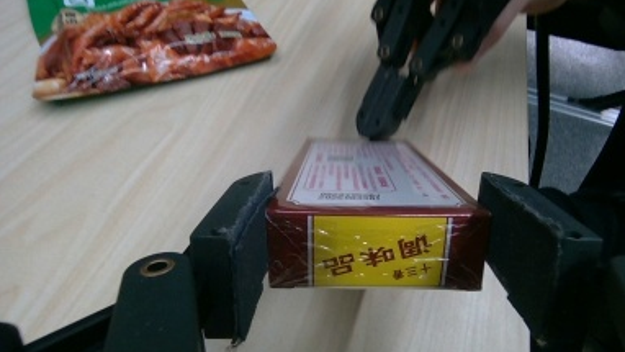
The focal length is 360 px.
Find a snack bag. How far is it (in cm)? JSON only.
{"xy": [146, 35], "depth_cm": 26.3}
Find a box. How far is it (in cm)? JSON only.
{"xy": [375, 207], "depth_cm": 8.4}
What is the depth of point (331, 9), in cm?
32.7
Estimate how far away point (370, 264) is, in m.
0.084
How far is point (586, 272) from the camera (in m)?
0.065
